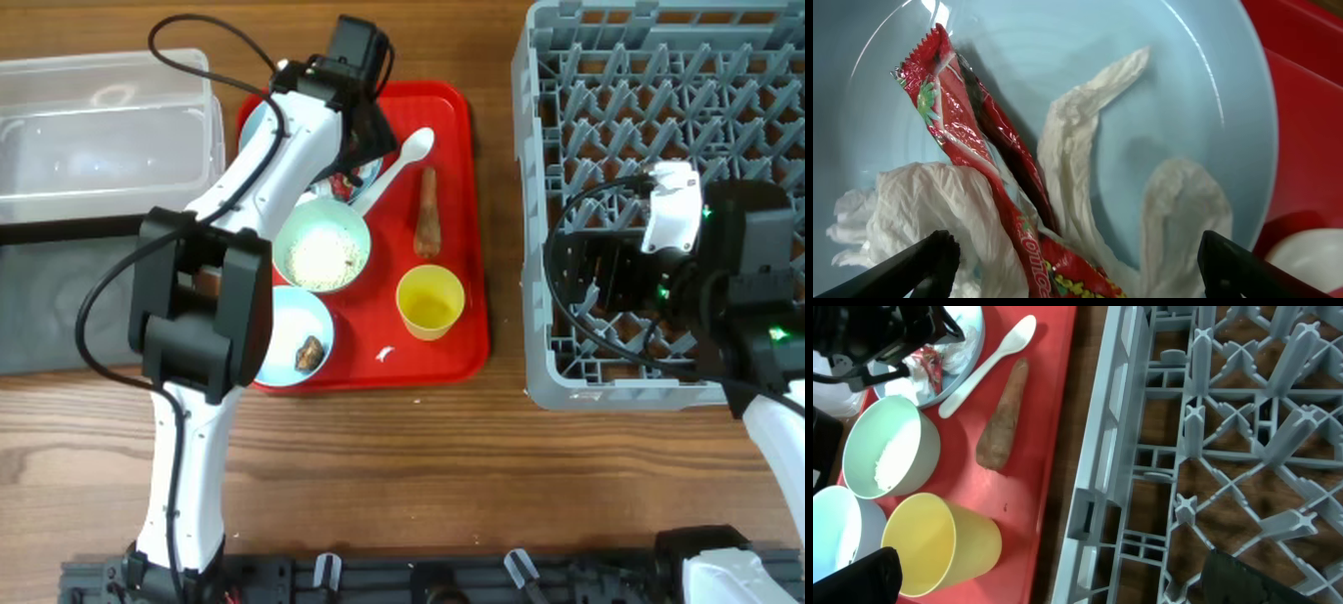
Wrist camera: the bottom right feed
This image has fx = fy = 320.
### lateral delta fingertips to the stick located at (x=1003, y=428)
5 centimeters to the left

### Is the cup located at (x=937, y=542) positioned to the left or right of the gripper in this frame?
left

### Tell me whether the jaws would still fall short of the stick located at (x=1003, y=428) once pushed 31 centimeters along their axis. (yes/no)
no

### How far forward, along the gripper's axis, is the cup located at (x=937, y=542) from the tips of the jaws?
16 centimeters

